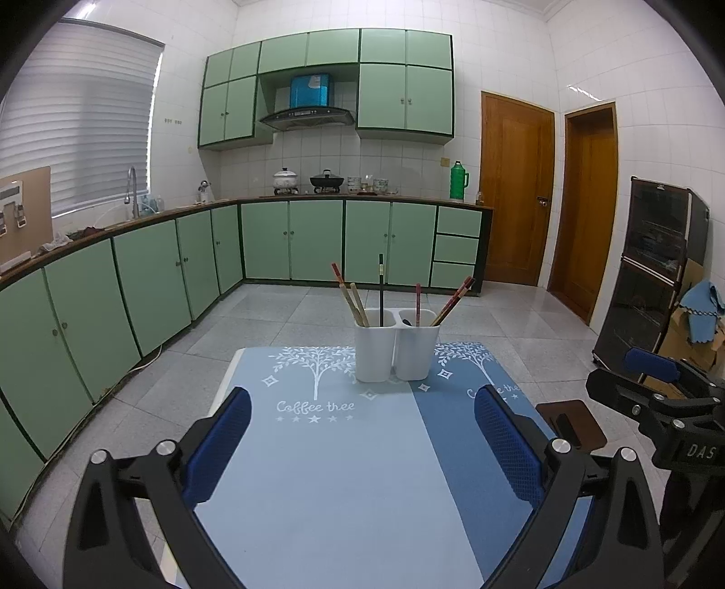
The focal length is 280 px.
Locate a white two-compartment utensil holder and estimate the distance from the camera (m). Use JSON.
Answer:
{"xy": [401, 347], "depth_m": 0.483}

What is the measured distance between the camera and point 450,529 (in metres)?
0.24

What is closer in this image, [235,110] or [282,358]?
[282,358]

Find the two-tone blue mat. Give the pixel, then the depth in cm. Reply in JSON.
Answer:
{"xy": [345, 476], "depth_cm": 32.4}

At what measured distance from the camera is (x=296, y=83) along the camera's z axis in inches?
72.45

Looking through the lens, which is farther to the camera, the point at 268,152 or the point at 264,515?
the point at 268,152

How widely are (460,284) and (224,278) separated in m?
1.96

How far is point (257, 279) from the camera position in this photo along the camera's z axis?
95.35 inches

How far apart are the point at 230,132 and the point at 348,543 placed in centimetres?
278.9

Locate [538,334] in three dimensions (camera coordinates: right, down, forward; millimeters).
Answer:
(1287, 189, 1727)

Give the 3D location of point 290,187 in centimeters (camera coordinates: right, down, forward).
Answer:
(-64.4, -107.8, 225.8)

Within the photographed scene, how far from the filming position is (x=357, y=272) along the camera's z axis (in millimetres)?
2317

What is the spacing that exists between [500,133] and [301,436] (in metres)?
2.98

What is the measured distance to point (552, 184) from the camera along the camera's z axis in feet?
7.38

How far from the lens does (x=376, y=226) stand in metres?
2.13

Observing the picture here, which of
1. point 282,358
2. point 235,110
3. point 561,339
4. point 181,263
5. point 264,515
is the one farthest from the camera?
point 235,110

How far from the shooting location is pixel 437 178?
2410 millimetres

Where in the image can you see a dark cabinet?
(653, 272)

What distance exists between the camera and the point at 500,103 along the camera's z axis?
6.447ft

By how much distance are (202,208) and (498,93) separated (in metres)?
2.90
